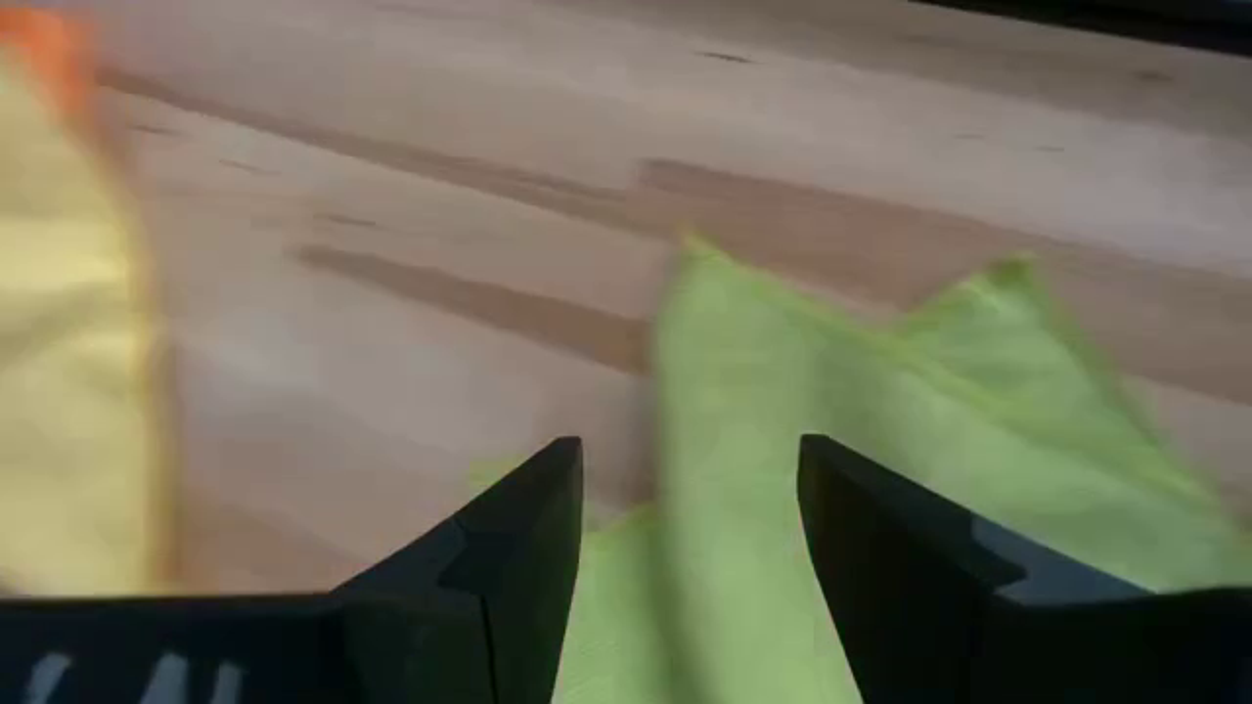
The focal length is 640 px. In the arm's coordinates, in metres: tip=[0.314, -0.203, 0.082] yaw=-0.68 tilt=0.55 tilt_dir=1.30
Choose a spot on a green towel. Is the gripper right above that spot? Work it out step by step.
Green towel: pixel (971, 394)
Spot straight below the gripper: (737, 456)
Gap right in the picture: about 0.064 m
Gap up in the picture: about 0.017 m
Picture right, in the arm's axes = (cos(yaw), sin(yaw)) = (cos(-0.68), sin(-0.68)) = (0.778, -0.629)
Picture up, in the arm's axes = (-sin(yaw), cos(yaw)) = (0.629, 0.778)
Move = gap right * picture right + gap up * picture up = 0.064 * (0.778, -0.629) + 0.017 * (0.629, 0.778) = (0.060, -0.027) m
Target = tip + move = (0.314, -0.203) + (0.060, -0.027) = (0.374, -0.230) m
Distance to move = sqrt(0.060^2 + (-0.027)^2) = 0.066 m
Lined up (within 0.02 m)? 0.066 >= 0.02, so no
